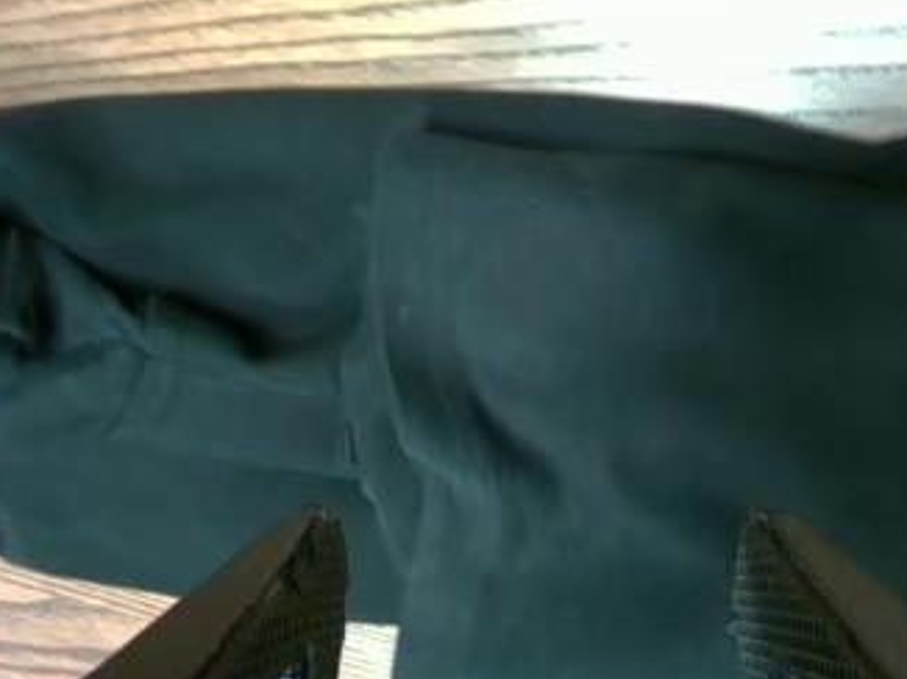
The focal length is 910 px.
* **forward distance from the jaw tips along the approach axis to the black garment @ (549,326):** 0.121 m
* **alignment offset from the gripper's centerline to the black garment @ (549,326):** 0.002 m to the right, 0.044 m down
